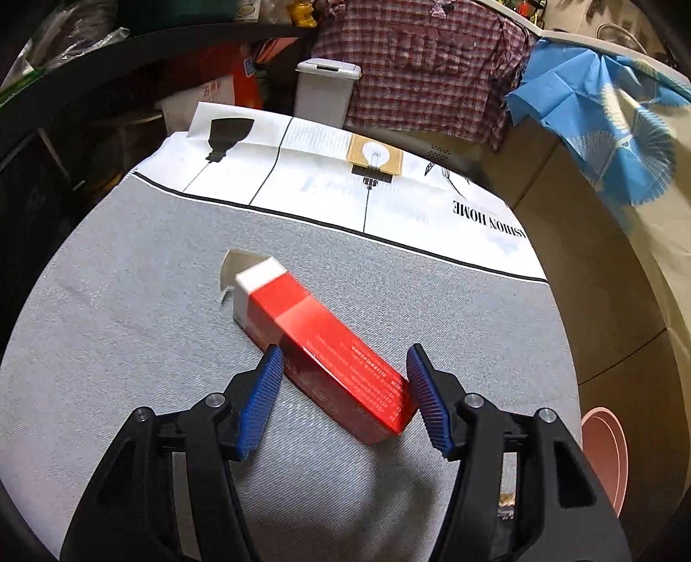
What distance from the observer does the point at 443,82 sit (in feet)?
2.397

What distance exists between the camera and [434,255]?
212 mm

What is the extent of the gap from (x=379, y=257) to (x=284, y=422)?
0.132 meters

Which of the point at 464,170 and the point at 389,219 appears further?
the point at 464,170

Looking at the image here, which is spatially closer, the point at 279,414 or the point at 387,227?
the point at 279,414

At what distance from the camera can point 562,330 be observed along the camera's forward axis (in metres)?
0.185

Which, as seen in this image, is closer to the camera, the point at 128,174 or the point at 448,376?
the point at 448,376

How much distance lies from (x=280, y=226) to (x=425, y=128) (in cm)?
97.5

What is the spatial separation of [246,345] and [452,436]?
4.45 inches

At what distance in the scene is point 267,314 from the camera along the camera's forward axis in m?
0.116

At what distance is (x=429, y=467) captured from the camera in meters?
0.115

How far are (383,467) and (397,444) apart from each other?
0.049ft

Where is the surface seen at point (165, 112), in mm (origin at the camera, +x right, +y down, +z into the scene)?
(-285, -268, 282)

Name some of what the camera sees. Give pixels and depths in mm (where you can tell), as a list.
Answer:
- pink bin (604,454)
- grey table mat (129,302): 126 mm

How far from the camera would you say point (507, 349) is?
0.553 feet

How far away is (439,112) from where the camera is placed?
0.829 metres

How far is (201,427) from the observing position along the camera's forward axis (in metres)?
0.060

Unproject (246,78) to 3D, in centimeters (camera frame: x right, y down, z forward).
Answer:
(-25.5, -52.2, 50.0)
